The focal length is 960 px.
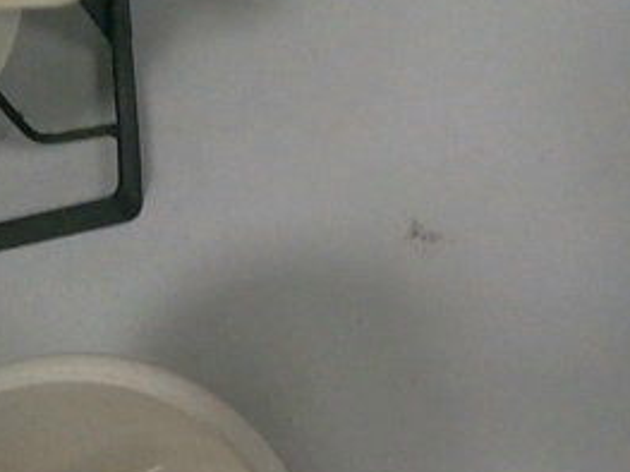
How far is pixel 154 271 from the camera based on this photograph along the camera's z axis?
0.264m

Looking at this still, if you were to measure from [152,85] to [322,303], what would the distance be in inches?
3.62

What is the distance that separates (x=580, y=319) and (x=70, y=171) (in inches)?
5.90

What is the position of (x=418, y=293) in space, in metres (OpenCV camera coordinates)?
(0.026, 0.015, 0.245)

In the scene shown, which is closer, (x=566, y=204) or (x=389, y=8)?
(x=566, y=204)

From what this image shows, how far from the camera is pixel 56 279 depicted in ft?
0.886

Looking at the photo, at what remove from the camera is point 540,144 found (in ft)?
0.838

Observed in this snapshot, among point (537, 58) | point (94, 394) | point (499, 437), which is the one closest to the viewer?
point (94, 394)

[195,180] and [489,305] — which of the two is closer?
[489,305]

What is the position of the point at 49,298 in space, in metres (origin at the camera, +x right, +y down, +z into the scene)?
(-0.074, 0.018, 0.268)

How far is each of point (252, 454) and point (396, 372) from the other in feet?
0.312

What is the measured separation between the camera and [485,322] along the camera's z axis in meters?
0.237

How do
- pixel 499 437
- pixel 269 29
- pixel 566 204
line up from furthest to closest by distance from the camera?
pixel 269 29 > pixel 566 204 > pixel 499 437

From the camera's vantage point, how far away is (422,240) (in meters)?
0.251

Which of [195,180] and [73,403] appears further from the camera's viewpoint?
[195,180]

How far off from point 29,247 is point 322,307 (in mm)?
90

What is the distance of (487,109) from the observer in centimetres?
26.4

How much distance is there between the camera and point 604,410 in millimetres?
222

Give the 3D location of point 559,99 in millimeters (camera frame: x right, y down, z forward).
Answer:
(66, -37, 260)

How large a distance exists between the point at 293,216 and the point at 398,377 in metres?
0.055

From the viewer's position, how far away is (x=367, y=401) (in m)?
0.235

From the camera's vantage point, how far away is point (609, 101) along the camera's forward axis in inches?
10.10

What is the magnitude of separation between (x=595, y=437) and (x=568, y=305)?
0.110 ft
